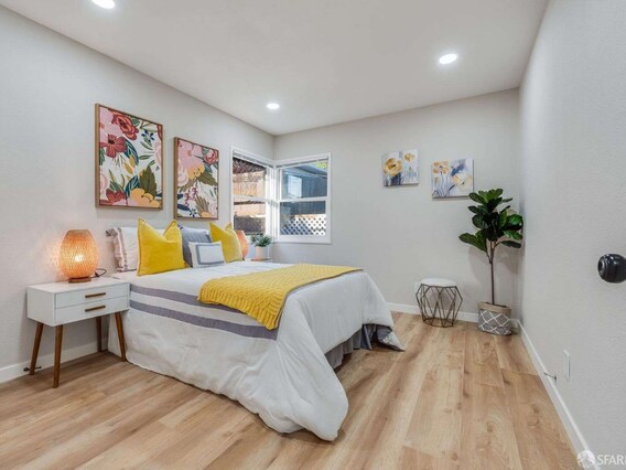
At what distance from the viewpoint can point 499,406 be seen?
1878 millimetres

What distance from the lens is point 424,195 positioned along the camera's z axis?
387cm

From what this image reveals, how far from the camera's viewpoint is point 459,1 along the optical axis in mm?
2108

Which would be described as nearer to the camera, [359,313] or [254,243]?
[359,313]

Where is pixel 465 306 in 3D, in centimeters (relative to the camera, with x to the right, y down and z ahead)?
(175, 82, 366)

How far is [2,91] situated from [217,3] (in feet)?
5.20

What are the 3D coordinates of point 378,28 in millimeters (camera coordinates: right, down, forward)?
(484, -1546, 2341)

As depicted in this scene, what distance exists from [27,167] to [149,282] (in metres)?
1.19

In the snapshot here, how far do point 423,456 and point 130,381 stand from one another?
6.19 feet

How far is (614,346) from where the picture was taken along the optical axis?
1.17m

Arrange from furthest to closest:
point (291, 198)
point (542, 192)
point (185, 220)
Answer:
1. point (291, 198)
2. point (185, 220)
3. point (542, 192)

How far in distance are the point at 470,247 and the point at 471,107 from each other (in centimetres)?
160

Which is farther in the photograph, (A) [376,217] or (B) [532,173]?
(A) [376,217]

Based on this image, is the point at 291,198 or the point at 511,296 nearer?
the point at 511,296

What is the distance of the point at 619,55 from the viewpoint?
1.14m

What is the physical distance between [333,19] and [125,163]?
2.13 m

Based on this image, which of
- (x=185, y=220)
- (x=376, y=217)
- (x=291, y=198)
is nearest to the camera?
(x=185, y=220)

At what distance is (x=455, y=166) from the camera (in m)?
3.68

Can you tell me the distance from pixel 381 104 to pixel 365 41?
1321 millimetres

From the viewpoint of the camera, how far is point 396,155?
401 centimetres

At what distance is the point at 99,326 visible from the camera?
2557 mm

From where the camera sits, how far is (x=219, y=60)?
8.99 ft

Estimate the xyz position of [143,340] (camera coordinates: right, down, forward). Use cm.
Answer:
(-129, 80, 229)
